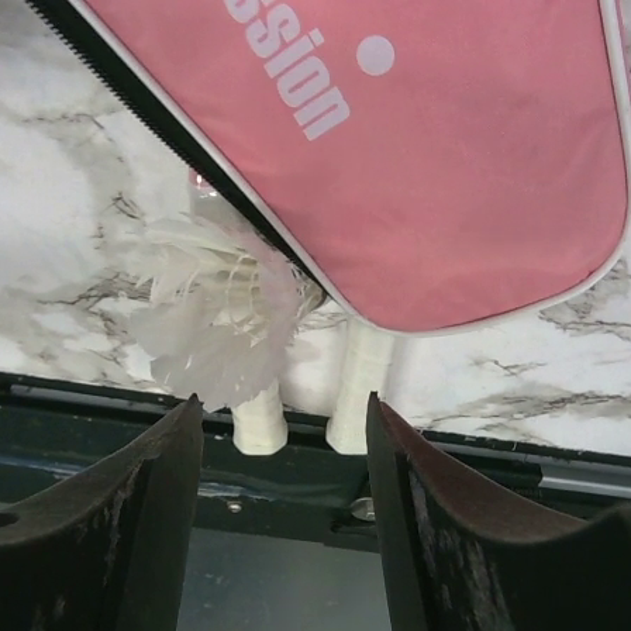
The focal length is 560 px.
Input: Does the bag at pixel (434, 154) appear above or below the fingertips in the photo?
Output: Above.
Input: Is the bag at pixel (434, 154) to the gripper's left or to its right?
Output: Right.
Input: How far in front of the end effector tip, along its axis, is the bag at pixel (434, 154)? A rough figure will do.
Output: Roughly 7 centimeters.
